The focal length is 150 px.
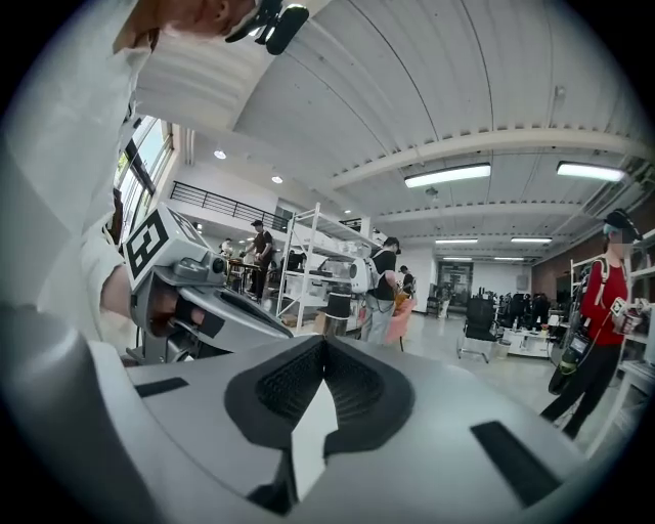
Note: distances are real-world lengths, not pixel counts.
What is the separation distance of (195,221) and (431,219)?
964.5cm

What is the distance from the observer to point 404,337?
9.215 ft

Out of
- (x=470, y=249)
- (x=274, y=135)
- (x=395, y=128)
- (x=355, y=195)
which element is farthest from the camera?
(x=470, y=249)

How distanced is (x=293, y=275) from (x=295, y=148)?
2.071 metres

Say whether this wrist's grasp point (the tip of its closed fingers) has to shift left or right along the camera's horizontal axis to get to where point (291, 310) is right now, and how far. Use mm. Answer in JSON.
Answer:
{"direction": "left", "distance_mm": 545}

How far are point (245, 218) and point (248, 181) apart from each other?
194.3 centimetres

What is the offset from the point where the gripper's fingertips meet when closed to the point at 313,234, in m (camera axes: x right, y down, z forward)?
(-0.156, -0.382, 1.931)

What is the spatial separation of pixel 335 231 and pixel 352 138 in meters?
1.561

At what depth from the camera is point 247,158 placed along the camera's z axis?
5402 millimetres

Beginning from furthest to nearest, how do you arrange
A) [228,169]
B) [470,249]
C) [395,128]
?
[228,169] > [470,249] > [395,128]

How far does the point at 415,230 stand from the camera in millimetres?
4798

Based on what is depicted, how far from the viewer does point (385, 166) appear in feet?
6.643

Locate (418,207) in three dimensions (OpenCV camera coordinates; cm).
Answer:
(225.1, -127.9, 334.5)

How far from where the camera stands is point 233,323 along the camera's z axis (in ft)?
0.373

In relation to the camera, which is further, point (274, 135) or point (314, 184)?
point (314, 184)

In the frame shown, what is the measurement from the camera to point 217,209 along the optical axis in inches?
247.69

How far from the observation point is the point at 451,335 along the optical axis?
9.583ft

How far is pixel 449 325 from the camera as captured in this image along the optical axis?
3.784m

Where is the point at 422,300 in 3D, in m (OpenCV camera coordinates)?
(3.836, 1.631, 5.477)

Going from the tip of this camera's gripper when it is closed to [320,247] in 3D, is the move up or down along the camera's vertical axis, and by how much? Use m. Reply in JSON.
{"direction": "up", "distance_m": 0.226}

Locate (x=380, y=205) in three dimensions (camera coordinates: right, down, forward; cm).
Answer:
(137.2, -137.5, 366.7)

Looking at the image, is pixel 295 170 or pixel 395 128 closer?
pixel 395 128

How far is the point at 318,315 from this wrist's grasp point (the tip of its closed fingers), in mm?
2257

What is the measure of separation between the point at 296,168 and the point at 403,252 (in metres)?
5.433

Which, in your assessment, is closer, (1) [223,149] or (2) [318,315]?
(2) [318,315]

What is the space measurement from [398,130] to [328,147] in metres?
1.079

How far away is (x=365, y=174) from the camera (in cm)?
229.9
